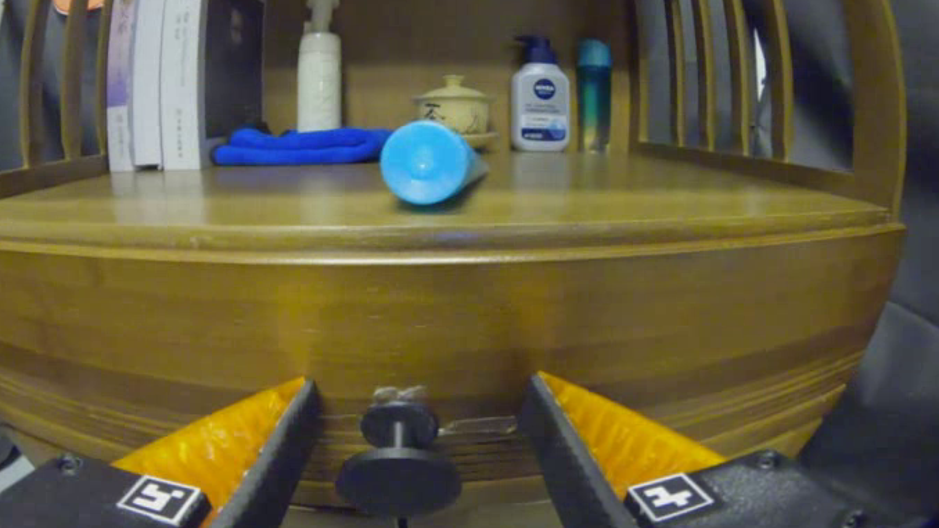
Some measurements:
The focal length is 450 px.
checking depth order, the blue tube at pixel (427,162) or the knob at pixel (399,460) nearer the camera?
The knob
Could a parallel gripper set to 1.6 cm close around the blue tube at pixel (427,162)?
No
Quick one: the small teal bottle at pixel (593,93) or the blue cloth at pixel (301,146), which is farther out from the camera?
The small teal bottle
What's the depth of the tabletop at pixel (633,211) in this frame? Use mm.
150 mm
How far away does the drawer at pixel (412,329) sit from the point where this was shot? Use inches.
5.2 in
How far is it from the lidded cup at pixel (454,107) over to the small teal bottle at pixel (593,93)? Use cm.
17.3 cm
